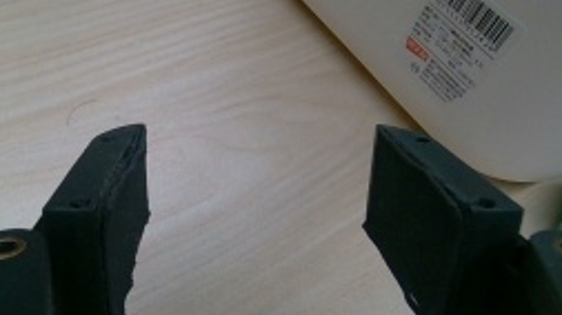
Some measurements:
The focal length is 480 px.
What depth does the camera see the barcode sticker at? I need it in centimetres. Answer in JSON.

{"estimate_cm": 14.0}

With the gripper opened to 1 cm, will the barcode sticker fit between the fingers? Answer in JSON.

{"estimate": false}

